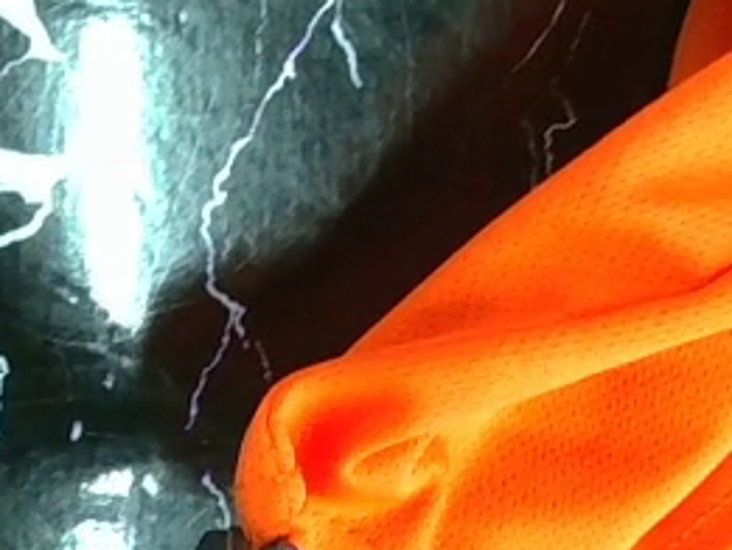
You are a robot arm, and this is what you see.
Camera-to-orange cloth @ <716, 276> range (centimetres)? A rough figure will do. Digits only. 15
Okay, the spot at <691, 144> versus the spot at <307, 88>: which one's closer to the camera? spot at <691, 144>
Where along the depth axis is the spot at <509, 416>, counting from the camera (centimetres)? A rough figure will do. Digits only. 15
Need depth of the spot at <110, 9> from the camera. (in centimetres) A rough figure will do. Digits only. 15
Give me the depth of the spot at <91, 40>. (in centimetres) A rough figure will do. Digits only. 15
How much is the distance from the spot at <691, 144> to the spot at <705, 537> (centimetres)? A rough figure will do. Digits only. 7
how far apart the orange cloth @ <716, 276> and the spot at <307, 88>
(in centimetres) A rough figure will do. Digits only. 6
